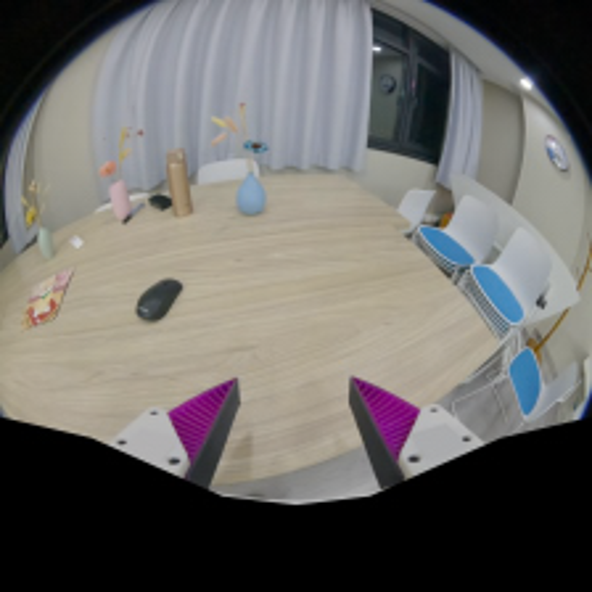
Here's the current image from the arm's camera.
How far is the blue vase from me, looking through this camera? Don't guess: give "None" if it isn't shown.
0.58 meters.
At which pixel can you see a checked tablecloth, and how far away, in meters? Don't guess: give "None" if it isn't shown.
None
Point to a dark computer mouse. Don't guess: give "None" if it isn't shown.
(162, 297)
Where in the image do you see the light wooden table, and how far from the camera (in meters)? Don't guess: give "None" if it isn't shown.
(292, 305), 0.41 meters
